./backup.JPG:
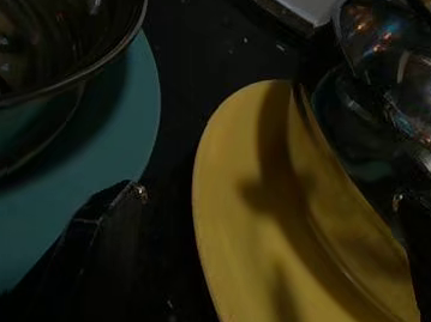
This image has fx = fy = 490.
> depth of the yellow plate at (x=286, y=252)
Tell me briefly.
The camera is 18.2 cm from the yellow plate at (x=286, y=252).
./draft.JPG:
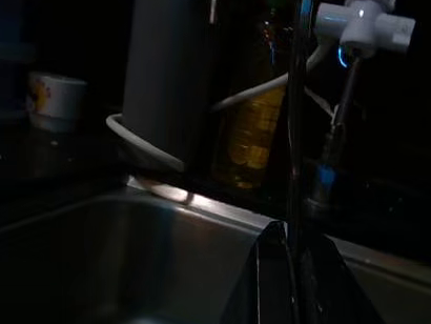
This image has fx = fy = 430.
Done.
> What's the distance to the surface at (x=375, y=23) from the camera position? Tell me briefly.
Approximately 33.9 cm.
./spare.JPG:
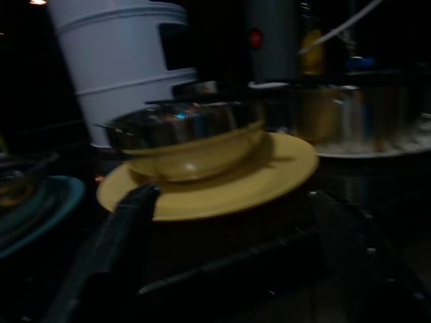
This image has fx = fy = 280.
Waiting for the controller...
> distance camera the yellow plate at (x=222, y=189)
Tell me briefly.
About 24.4 cm.
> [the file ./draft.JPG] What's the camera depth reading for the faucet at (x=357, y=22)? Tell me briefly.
It's 34.3 cm away.
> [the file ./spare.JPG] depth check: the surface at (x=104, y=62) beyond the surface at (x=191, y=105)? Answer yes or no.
yes
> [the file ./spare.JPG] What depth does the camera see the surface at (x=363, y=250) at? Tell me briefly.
It's 7.1 cm away.
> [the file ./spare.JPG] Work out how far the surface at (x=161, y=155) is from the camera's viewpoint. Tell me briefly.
It's 23.8 cm away.
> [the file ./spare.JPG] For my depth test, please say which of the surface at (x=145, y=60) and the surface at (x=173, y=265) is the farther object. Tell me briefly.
The surface at (x=145, y=60) is further away.
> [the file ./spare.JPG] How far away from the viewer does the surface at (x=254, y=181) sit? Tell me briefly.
That's 25.1 cm.
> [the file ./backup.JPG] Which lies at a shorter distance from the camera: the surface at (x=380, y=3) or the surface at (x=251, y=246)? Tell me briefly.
The surface at (x=251, y=246) is closer.
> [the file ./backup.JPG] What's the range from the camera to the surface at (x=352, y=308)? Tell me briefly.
Roughly 18.2 cm.
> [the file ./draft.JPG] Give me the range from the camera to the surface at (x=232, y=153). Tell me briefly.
It's 59.4 cm away.
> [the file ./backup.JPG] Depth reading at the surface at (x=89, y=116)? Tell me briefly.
Around 16.7 cm.
